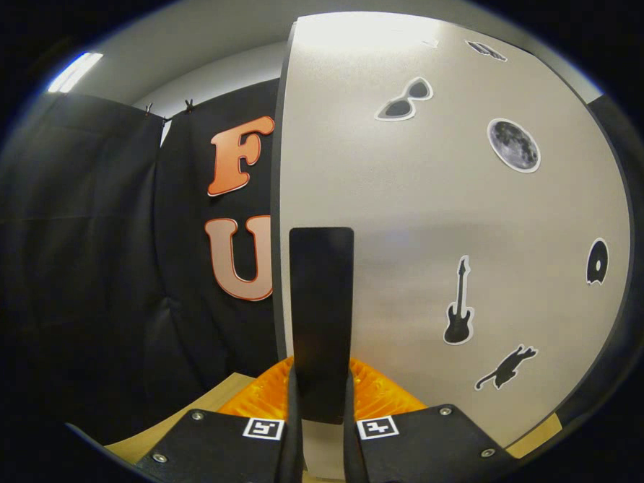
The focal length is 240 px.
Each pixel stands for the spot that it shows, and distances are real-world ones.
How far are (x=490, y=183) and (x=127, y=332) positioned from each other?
41.64 inches

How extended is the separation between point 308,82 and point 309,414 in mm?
301

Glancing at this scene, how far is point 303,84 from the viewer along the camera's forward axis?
0.171 meters

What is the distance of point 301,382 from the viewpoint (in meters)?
0.115

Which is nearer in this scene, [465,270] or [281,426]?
[281,426]

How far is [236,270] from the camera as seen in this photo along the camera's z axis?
65.9cm

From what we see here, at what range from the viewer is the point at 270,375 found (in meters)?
0.109

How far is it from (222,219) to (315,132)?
56.2 cm

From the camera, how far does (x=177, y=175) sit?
66.4cm

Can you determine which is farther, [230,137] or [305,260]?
[230,137]

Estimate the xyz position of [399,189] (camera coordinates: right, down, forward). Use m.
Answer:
(0.054, -0.041, 0.151)

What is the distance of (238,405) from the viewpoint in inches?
2.90

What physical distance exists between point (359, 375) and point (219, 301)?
27.05 inches

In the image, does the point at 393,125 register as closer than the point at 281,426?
No

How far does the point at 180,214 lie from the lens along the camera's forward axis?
67.1 cm

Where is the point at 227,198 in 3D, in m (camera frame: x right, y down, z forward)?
(-0.280, -0.147, 0.642)

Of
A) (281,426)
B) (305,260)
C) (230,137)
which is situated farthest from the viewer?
(230,137)

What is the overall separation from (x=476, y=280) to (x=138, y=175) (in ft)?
3.363

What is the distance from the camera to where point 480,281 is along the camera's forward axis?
131 millimetres

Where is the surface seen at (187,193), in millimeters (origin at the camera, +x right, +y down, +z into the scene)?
(-444, -188, 663)

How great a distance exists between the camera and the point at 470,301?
133 millimetres

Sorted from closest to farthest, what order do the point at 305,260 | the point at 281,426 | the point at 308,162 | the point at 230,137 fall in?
the point at 281,426, the point at 305,260, the point at 308,162, the point at 230,137

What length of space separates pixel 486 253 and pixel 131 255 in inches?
39.58
